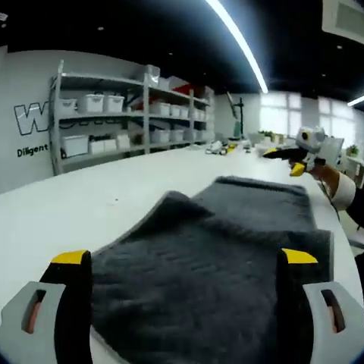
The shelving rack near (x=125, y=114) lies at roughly 2.2 metres from the camera.
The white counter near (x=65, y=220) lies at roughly 0.3 metres from the camera.
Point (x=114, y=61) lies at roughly 2.3 metres from the camera.
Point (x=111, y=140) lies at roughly 2.4 metres from the camera.
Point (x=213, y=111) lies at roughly 5.0 metres from the camera.
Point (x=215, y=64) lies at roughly 3.2 metres from the camera.
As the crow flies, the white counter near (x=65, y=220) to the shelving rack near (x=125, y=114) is 2.2 metres.
